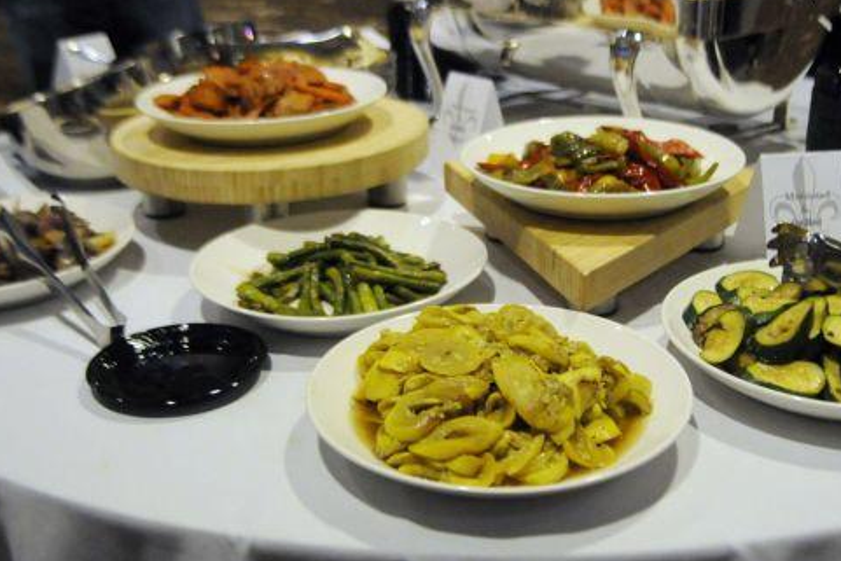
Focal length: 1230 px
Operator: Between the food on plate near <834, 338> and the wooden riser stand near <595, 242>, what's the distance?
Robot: Roughly 11.2 inches.
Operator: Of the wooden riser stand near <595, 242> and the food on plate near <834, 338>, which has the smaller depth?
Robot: The food on plate.
